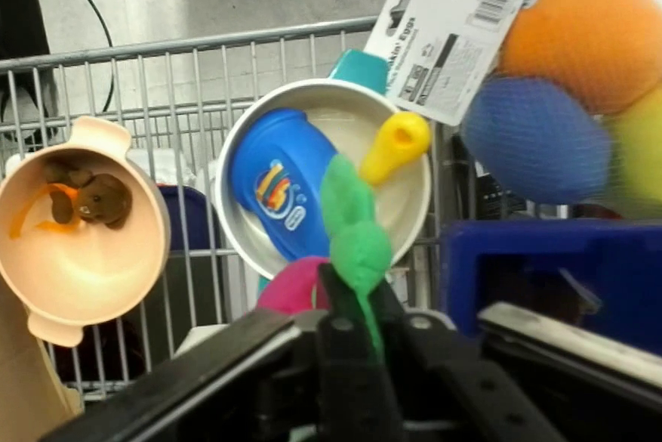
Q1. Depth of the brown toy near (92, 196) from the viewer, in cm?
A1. Approx. 36.8 centimeters

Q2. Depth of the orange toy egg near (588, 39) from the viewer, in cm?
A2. Approx. 29.4 centimeters

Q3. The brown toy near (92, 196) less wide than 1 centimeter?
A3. No

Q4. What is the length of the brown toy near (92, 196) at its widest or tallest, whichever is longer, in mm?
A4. Approx. 55 millimeters

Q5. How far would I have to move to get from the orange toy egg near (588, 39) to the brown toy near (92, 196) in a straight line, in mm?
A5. Approx. 304 millimeters

